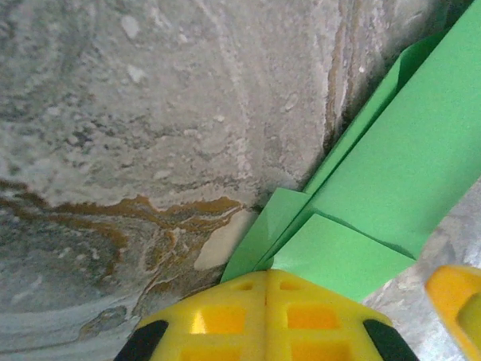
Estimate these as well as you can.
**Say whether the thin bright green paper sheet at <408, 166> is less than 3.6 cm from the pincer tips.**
No.

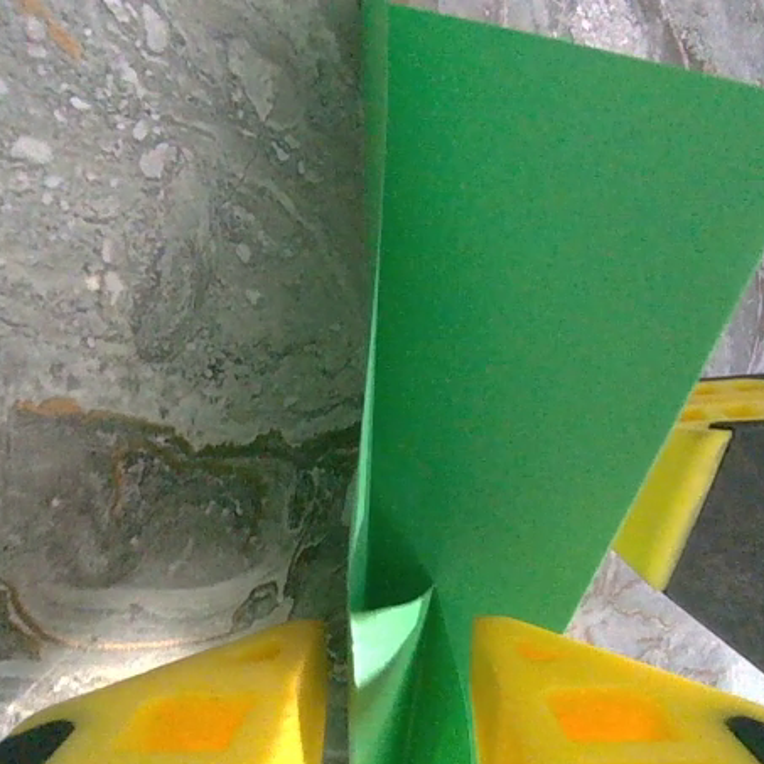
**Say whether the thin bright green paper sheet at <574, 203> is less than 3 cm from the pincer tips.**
No.

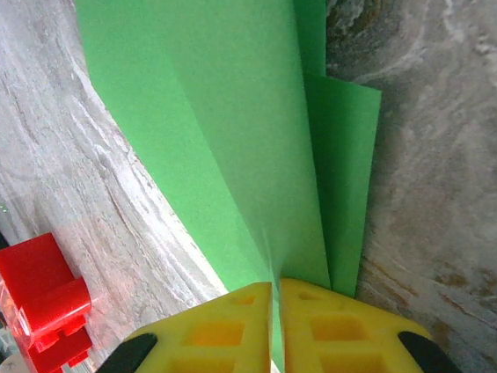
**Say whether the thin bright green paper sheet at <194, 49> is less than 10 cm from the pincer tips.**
Yes.

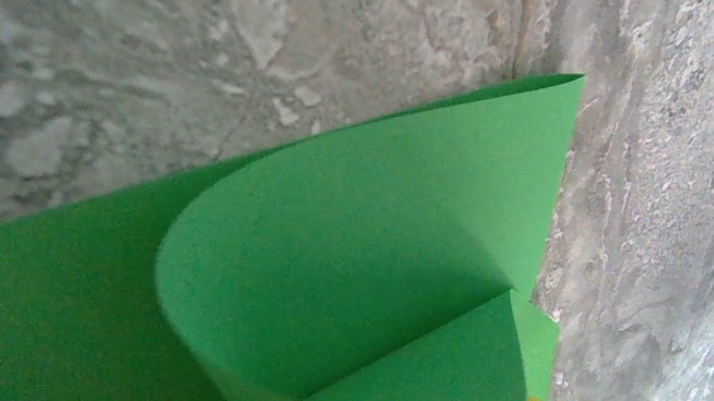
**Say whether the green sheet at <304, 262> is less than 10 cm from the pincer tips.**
Yes.

